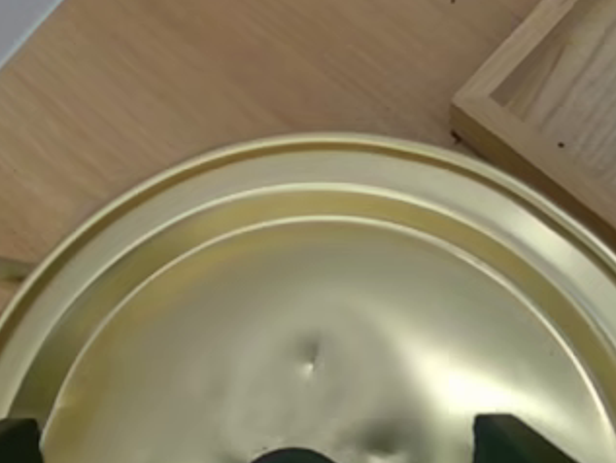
Of the surface at x=442, y=321 and the surface at x=377, y=26, the shallower in depth is the surface at x=442, y=321.
The camera sees the surface at x=444, y=378 at a depth of 157 mm.
The range from the camera to the surface at x=203, y=179 is 178 mm.
